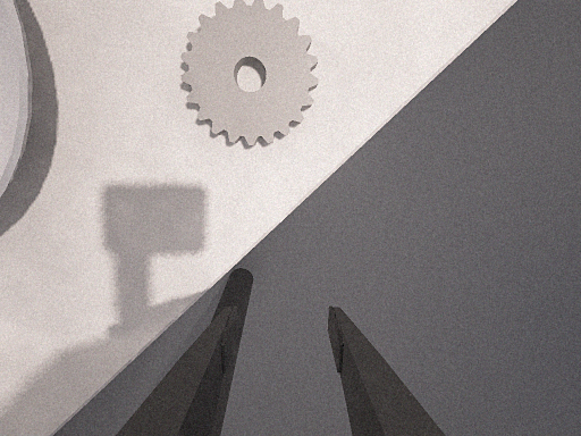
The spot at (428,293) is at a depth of 111.7 centimeters.
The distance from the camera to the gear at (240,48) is 12.5 centimeters.
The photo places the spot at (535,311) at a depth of 114.9 centimeters.
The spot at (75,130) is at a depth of 14.0 centimeters.
